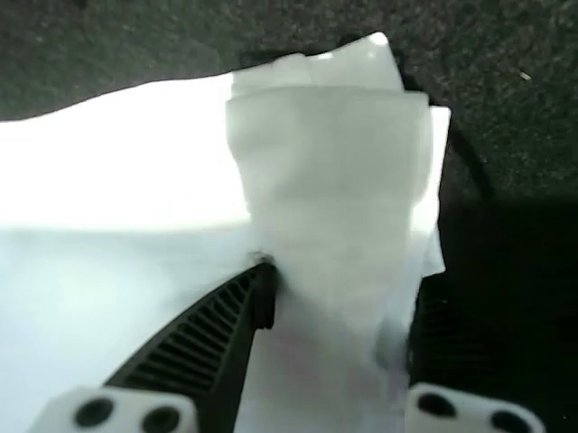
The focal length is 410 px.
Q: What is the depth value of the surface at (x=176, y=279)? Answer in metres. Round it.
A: 0.14 m.
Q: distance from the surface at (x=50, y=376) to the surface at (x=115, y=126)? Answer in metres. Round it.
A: 0.12 m.
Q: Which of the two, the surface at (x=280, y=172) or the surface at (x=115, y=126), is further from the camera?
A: The surface at (x=280, y=172).
